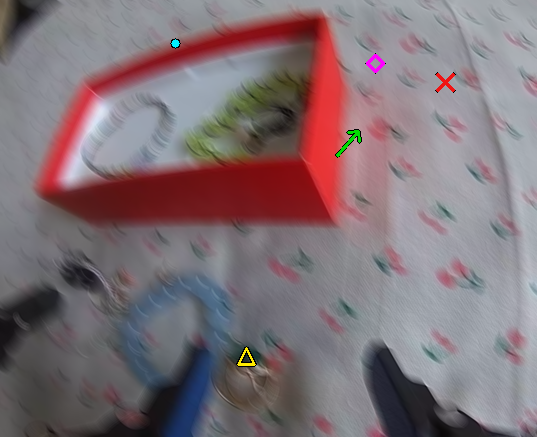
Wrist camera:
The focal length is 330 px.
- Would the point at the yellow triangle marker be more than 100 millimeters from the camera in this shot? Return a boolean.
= true
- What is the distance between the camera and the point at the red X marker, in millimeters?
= 165
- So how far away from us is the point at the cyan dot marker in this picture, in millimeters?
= 260
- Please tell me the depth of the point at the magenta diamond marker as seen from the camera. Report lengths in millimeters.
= 188
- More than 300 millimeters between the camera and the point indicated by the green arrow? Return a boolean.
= false
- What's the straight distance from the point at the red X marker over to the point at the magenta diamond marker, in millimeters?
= 46
